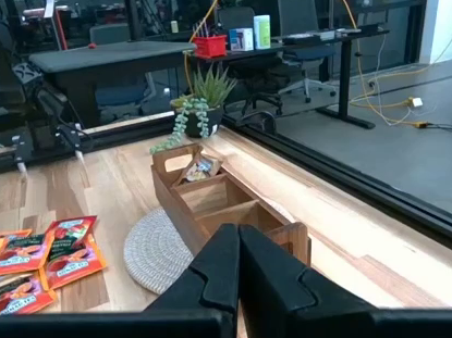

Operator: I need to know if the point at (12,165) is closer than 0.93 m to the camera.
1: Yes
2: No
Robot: 1: Yes
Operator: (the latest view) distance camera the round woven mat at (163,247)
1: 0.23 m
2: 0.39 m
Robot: 2: 0.39 m
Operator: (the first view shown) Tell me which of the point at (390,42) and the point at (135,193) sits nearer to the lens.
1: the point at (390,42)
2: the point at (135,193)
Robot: 2: the point at (135,193)
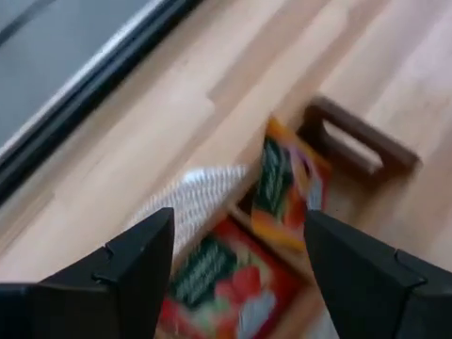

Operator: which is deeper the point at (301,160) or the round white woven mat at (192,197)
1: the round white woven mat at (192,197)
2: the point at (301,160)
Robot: 1: the round white woven mat at (192,197)
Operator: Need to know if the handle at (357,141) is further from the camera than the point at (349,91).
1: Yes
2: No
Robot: 2: No
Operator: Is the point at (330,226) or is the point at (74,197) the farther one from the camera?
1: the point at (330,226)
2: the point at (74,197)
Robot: 2: the point at (74,197)
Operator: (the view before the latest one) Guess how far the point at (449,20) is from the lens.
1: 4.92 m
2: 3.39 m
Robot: 1: 4.92 m
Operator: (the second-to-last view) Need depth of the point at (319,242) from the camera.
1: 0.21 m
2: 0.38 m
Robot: 2: 0.38 m
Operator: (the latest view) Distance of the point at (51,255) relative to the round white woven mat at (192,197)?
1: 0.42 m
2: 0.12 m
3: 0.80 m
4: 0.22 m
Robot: 2: 0.12 m
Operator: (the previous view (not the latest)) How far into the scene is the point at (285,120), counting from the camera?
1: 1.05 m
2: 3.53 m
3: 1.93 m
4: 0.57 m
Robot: 2: 3.53 m
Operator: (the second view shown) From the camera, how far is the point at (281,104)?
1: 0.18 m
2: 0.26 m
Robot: 2: 0.26 m
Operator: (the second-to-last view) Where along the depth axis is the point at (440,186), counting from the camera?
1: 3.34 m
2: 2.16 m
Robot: 2: 2.16 m
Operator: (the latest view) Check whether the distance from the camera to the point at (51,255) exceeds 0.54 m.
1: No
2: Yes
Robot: 1: No
